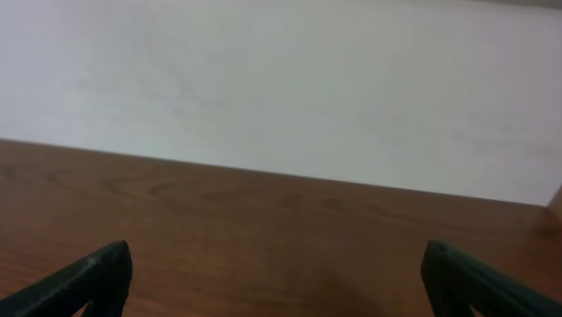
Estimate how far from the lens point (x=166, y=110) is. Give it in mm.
Approx. 573 mm.
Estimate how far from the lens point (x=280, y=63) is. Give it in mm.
Approx. 516 mm.
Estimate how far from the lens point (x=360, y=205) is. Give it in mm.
Approx. 565 mm.
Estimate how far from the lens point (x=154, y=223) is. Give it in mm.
Approx. 469 mm.
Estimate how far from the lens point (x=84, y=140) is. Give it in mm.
Approx. 621 mm.
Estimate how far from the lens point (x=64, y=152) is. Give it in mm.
Approx. 611 mm.
